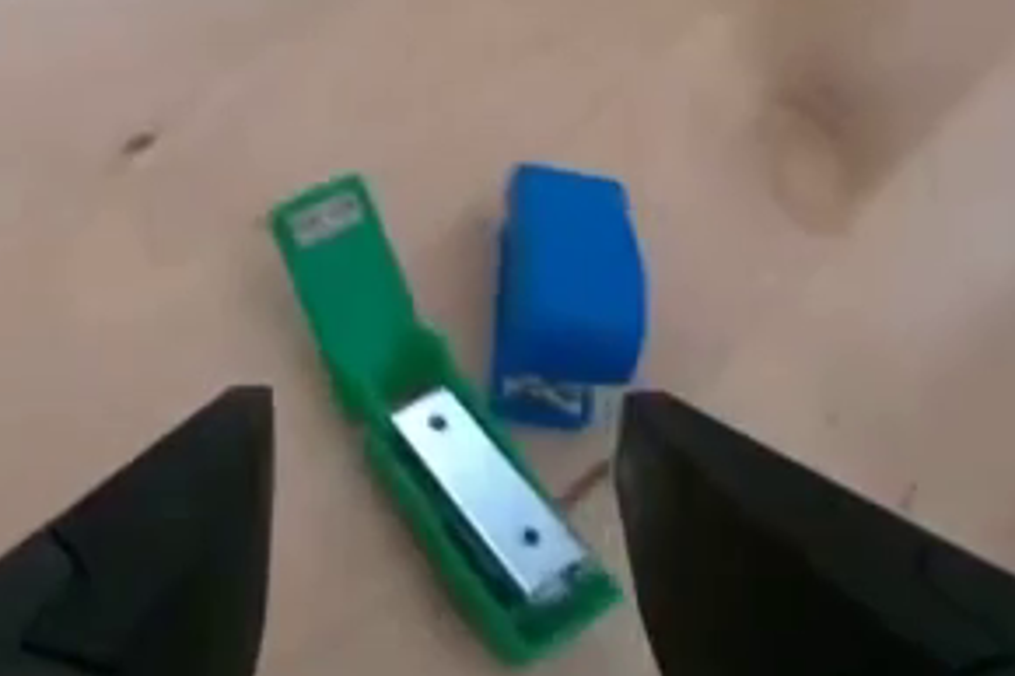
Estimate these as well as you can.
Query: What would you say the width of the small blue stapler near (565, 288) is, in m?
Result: 0.021 m.
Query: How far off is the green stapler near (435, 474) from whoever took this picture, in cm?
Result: 15.5 cm.
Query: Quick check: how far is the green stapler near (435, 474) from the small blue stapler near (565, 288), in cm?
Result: 3.1 cm.
